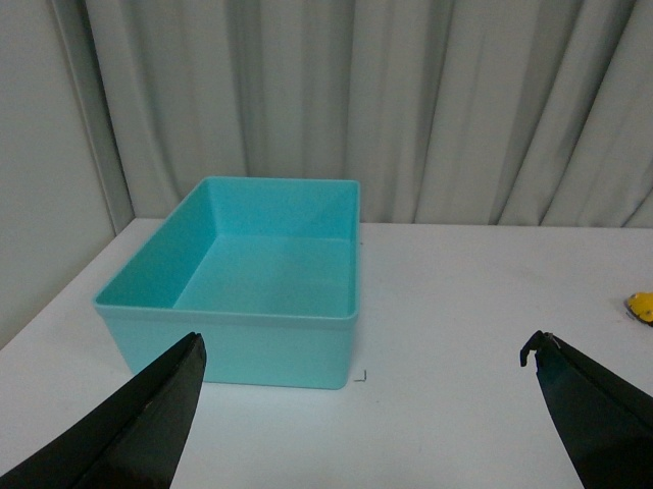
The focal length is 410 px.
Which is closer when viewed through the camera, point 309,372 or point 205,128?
point 309,372

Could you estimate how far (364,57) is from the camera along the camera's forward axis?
553 millimetres

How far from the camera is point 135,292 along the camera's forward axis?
1.345ft

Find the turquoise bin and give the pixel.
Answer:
[254, 352]

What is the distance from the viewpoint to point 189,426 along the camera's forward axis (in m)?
0.092

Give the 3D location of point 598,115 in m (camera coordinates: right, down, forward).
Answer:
(0.391, -0.194, 0.579)

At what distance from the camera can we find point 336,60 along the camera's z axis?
57.1 cm

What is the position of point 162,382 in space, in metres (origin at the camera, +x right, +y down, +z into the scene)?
(-0.032, 0.026, 0.079)

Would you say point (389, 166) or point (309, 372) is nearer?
point (309, 372)

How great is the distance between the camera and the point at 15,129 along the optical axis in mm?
461

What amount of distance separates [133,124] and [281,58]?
245 mm

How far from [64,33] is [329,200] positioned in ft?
1.340

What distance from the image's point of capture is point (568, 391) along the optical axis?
0.087 metres

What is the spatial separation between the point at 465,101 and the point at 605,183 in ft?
0.870

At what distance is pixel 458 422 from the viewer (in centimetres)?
37.5

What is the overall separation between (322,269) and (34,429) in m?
0.363

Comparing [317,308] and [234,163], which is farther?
[234,163]

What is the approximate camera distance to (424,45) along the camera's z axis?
0.545 meters
